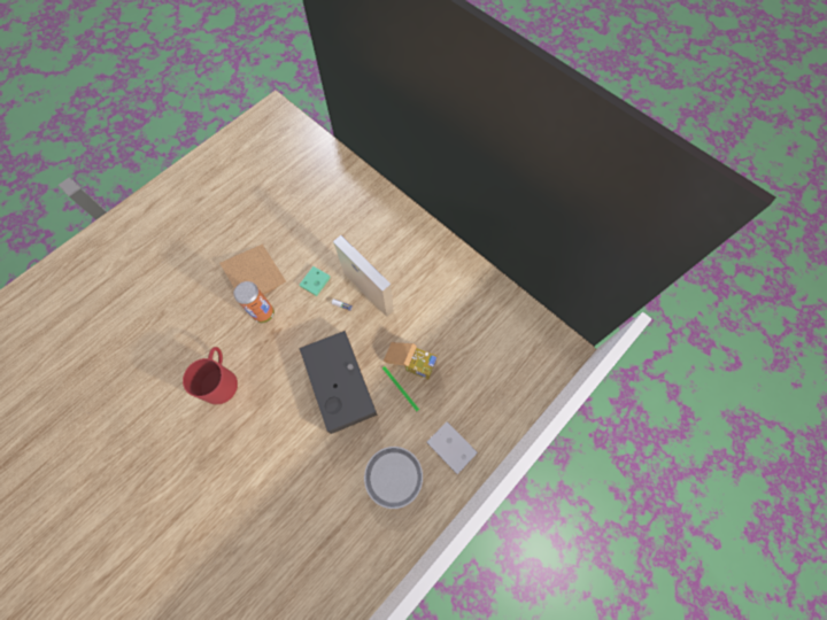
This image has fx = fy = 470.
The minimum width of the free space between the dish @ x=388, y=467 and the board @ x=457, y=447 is 41 millimeters.
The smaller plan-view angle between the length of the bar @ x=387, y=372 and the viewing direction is 38 degrees.
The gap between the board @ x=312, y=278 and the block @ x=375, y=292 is 34 millimeters.
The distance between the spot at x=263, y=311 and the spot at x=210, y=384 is 205 millimeters.
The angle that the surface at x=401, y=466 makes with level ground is 0 degrees.
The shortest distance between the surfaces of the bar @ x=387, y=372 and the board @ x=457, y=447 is 61 millimeters.
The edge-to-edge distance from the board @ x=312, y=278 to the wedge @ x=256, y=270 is 38 millimeters.
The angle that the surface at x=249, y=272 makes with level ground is 9 degrees.
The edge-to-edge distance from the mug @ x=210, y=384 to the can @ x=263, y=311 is 99 millimeters.
